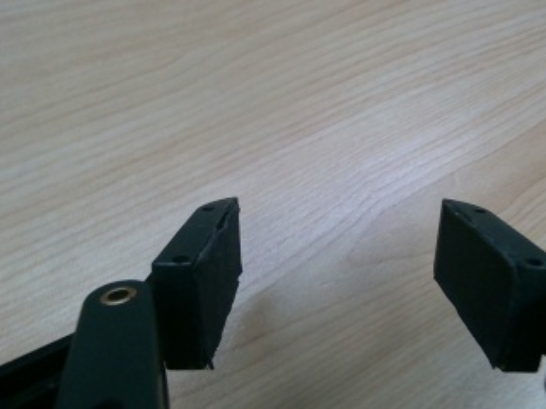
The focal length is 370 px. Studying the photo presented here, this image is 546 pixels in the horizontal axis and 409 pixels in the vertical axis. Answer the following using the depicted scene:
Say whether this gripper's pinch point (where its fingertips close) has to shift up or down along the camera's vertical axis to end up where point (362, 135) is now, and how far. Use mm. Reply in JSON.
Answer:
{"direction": "up", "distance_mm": 36}

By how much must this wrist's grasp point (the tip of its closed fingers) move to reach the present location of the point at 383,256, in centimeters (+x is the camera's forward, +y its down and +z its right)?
(1.1, 1.0, 1.8)

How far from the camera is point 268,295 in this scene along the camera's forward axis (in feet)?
0.392

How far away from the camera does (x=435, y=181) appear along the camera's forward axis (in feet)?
0.450

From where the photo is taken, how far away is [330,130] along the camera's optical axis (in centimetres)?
15.3

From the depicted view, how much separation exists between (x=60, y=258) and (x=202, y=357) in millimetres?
82

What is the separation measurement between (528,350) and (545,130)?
0.392 ft

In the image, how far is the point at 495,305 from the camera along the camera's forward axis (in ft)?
0.228

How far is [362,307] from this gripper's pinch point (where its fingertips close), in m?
0.027

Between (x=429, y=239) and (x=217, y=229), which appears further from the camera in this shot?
(x=429, y=239)

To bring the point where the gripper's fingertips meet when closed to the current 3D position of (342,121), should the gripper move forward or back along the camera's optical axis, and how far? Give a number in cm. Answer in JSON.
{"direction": "forward", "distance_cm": 4.3}

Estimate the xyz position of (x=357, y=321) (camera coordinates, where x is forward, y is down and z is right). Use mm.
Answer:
(113, 36, 26)

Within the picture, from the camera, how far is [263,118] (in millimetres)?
159

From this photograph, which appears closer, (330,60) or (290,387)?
(290,387)

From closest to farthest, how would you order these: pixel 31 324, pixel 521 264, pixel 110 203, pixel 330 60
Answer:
pixel 521 264
pixel 31 324
pixel 110 203
pixel 330 60

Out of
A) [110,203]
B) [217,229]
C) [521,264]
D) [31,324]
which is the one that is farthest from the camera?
[110,203]

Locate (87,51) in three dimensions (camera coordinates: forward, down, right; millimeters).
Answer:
(189, -75, -90)

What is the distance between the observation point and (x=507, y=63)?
16.8 cm

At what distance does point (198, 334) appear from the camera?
0.074 meters

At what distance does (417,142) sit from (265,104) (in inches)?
2.63

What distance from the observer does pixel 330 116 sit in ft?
0.516

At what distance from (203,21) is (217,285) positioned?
164 mm

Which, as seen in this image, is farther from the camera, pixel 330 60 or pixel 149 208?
pixel 330 60

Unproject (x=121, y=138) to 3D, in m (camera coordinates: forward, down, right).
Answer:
(0.158, -0.027, -0.062)

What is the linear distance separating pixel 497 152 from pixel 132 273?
0.145 m

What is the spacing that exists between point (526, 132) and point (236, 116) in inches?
4.84

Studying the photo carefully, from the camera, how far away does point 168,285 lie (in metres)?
0.072
